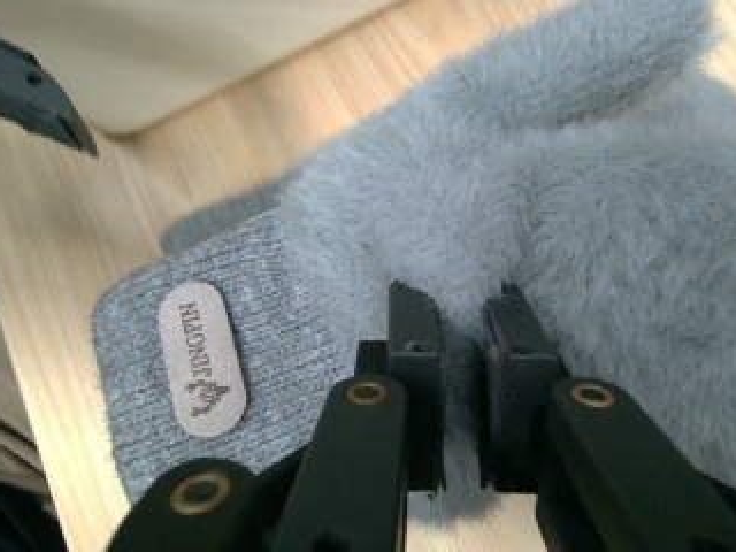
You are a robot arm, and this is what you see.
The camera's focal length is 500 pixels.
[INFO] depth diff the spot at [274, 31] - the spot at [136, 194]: -3cm
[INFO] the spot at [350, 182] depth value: 10cm
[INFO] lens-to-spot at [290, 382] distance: 10cm
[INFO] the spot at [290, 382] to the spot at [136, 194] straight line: 18cm
